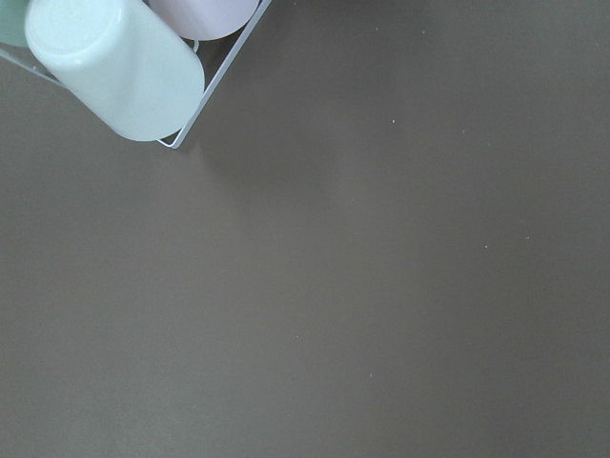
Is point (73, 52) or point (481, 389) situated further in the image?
point (481, 389)

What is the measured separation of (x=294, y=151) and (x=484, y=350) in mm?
239

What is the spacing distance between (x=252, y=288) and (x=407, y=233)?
14.2cm

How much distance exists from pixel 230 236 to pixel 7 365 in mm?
231

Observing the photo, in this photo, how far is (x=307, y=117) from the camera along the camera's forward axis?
1.233 feet

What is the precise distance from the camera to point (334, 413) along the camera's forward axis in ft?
1.285

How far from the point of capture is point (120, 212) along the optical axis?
0.382 metres

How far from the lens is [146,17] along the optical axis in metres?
0.233

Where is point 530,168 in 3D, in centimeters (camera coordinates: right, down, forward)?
(19.1, -5.4, 37.6)

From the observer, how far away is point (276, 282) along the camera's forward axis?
1.263 ft

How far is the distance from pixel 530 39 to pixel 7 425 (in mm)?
566

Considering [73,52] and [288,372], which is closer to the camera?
[73,52]

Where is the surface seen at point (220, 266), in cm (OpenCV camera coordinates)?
(-7.4, 3.0, 38.4)

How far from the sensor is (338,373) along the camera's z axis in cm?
38.9

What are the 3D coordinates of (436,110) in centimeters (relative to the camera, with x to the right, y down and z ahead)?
(11.0, -10.2, 37.4)

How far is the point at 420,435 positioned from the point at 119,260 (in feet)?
1.002

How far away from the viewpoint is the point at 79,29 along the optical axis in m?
0.215

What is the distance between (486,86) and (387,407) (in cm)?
28.9

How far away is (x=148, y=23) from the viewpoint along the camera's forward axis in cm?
23.3

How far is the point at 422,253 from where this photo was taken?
382 millimetres
